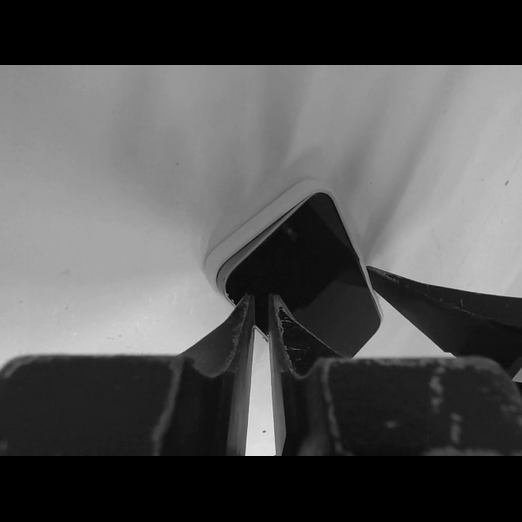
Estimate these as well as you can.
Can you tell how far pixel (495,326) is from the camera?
Approximately 14.3 centimetres.
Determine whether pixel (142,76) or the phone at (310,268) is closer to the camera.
Going with pixel (142,76).
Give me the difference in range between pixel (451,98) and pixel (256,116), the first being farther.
Around 4.3 centimetres deeper.
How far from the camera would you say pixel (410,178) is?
I'd say 18.9 centimetres.
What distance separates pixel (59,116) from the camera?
Depth: 10.0 centimetres.
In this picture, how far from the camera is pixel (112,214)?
About 12.2 centimetres from the camera.
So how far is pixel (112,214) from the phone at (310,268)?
10.2 centimetres
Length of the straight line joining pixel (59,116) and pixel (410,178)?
17.6 centimetres or so.
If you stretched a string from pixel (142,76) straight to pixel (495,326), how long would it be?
The distance is about 17.6 centimetres.
